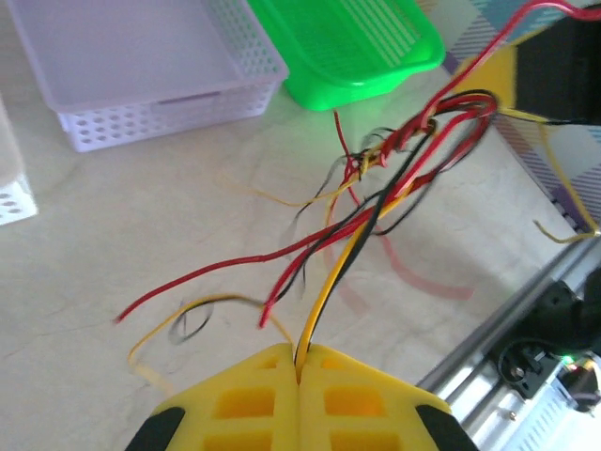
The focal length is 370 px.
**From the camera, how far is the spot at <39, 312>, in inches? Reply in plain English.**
From where the picture was taken, the spot at <39, 312> is about 12.7 in away.

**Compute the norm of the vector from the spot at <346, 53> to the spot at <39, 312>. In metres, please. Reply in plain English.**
As the crow flies, the spot at <346, 53> to the spot at <39, 312> is 0.564 m.

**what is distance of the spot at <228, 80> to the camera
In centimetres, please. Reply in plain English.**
In camera coordinates, the spot at <228, 80> has a depth of 50.6 cm.

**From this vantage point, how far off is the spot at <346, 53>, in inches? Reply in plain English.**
The spot at <346, 53> appears at a camera distance of 24.3 in.

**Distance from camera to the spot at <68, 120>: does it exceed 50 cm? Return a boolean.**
false

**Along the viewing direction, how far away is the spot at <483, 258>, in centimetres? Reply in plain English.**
The camera is separated from the spot at <483, 258> by 52.5 cm.

